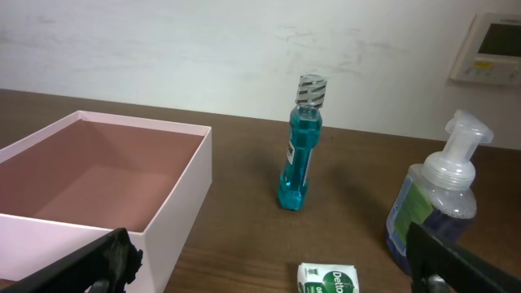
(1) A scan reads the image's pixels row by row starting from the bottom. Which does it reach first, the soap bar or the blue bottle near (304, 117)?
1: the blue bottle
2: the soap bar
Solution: 2
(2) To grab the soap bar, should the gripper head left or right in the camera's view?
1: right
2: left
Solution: 1
